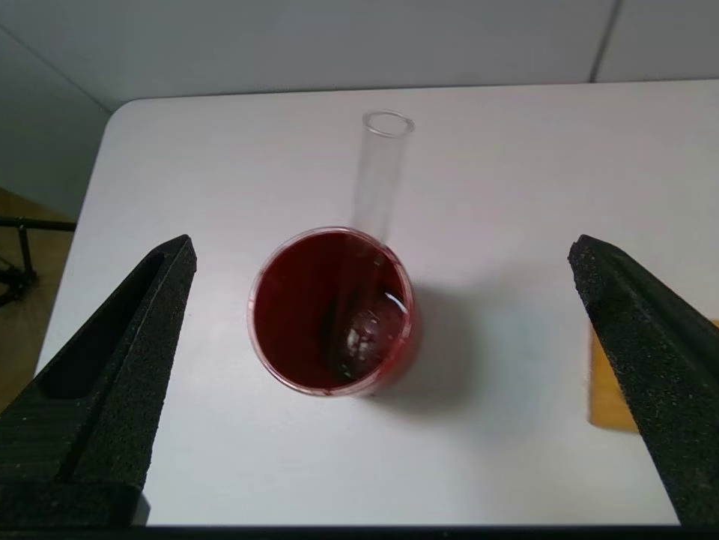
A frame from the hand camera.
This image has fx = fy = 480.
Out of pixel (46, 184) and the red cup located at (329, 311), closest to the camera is the red cup located at (329, 311).
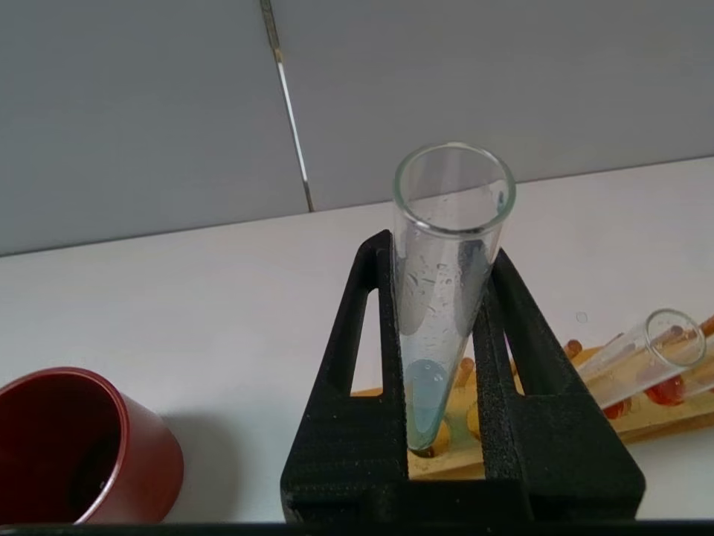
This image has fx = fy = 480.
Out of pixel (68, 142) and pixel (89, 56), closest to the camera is pixel (89, 56).
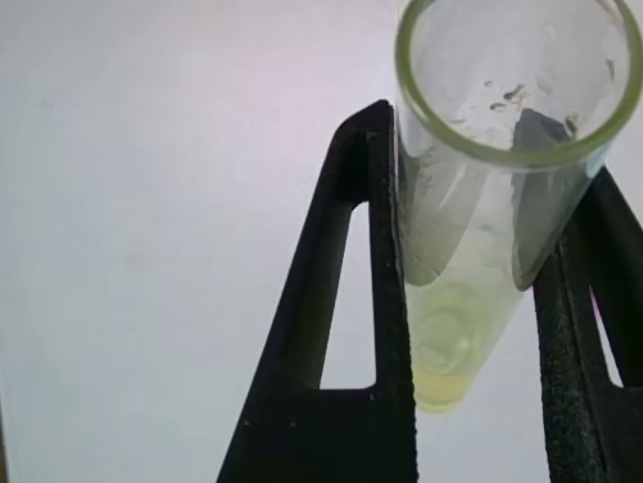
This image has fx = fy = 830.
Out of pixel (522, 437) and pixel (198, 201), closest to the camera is pixel (522, 437).
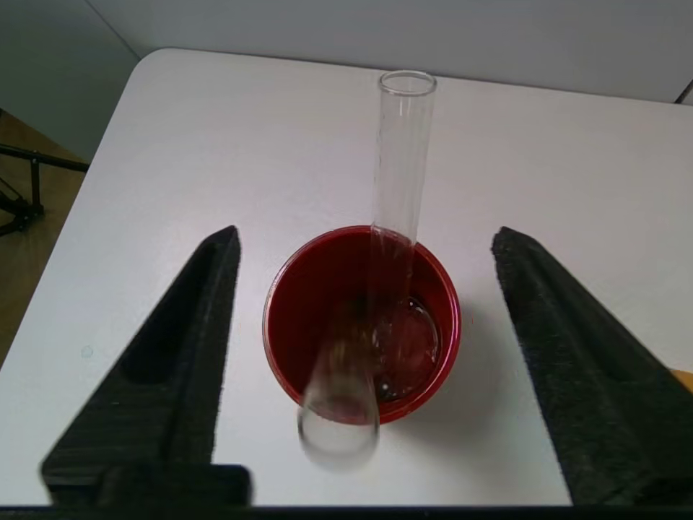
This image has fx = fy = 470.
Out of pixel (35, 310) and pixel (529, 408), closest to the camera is pixel (529, 408).
